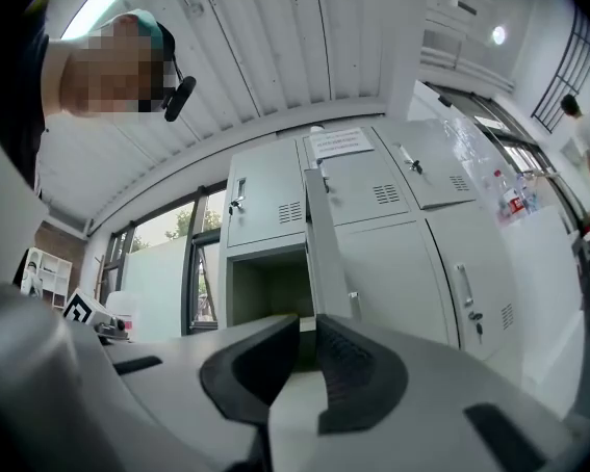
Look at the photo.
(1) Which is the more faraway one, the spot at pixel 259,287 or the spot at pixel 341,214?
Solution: spot at pixel 259,287
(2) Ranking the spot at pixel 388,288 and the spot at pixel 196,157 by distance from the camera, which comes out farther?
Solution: spot at pixel 196,157
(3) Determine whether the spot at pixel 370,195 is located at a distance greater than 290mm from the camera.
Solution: Yes.
